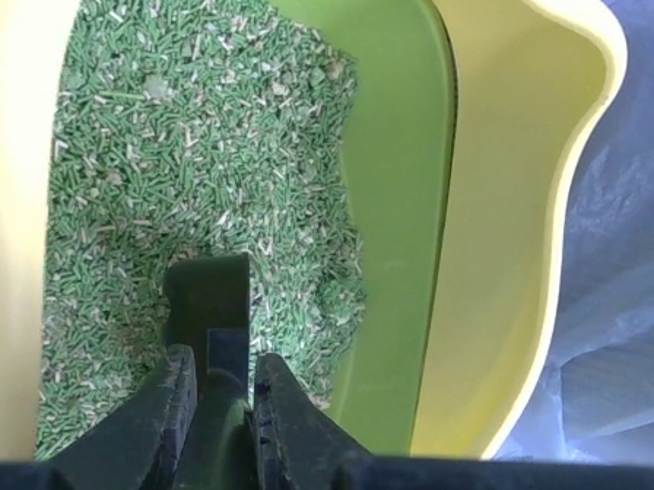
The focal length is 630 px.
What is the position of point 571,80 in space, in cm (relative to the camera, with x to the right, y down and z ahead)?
(8.9, -6.0, 25.3)

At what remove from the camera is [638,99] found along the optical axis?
275mm

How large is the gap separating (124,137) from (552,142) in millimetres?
170

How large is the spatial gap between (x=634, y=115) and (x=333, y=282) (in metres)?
0.146

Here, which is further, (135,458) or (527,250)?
(527,250)

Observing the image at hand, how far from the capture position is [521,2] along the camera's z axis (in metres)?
0.226

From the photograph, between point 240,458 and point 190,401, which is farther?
point 190,401

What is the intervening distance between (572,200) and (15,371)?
24.4 centimetres

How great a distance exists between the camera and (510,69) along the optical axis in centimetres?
28.1

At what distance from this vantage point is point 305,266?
1.061 ft

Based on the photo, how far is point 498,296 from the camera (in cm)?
28.8

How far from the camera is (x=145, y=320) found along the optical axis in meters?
0.256

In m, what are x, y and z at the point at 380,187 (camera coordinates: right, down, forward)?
(0.026, -0.030, 0.338)

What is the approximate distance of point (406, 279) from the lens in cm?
33.4

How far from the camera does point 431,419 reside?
0.317 metres

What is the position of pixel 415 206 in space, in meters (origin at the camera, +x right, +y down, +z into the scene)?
(0.043, -0.019, 0.330)

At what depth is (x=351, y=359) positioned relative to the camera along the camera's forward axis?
0.350 metres

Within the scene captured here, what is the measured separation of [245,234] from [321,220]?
0.051 m

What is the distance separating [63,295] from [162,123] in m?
0.087

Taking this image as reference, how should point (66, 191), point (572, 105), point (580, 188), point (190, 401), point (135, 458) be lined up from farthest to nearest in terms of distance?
point (580, 188)
point (572, 105)
point (66, 191)
point (190, 401)
point (135, 458)

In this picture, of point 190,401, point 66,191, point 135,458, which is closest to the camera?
point 135,458

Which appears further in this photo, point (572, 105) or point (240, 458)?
point (572, 105)

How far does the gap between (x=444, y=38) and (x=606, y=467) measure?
11.34 inches
